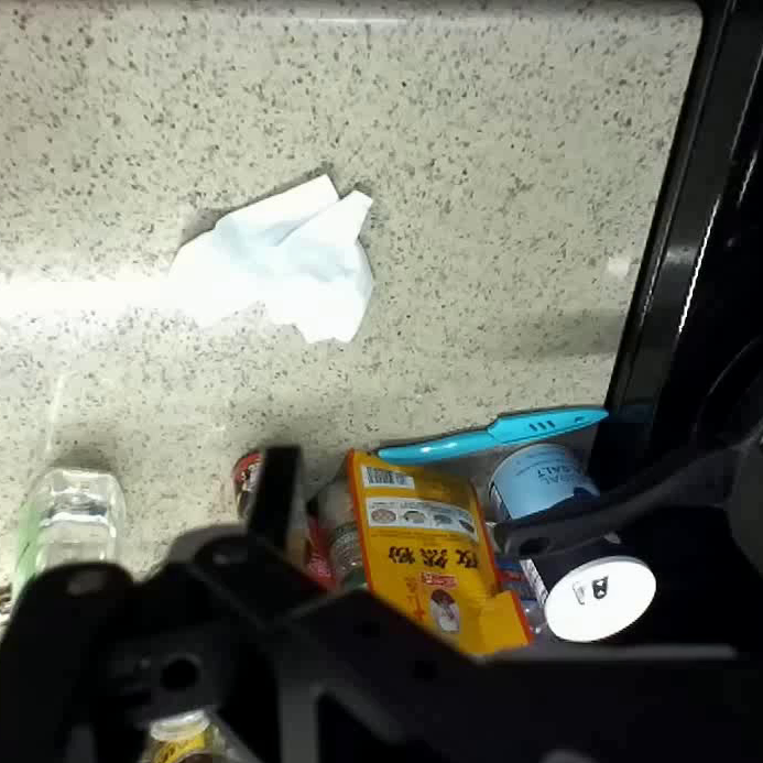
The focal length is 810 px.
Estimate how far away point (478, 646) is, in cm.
54.4
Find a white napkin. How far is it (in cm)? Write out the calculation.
Location: (280, 257)
Edge pixels: (174, 261), (365, 258)
Apparent span = √((365 − 174)² + (261 − 258)²) = 191 px
True span ≈ 12.4 cm
Distance = focal length × true span ÷ apparent span = 810 × 12.4 ÷ 191 = 52.6 cm
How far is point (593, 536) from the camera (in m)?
0.534
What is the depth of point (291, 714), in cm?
9.7
